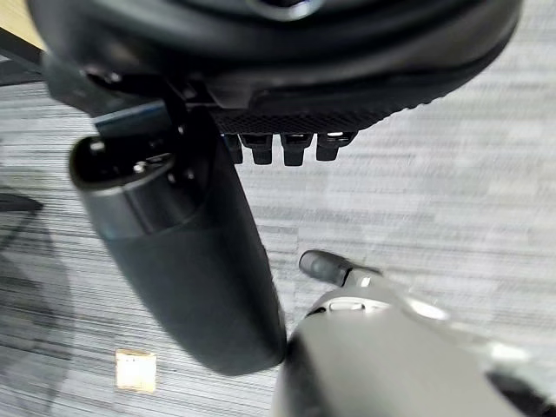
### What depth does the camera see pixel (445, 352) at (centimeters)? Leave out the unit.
10.5

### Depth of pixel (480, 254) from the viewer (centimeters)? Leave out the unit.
53.7

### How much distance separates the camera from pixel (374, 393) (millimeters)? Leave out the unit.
70

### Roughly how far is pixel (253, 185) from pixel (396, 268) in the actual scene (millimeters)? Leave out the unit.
372

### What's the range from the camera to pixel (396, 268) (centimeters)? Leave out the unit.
57.1

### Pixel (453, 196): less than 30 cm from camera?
No.

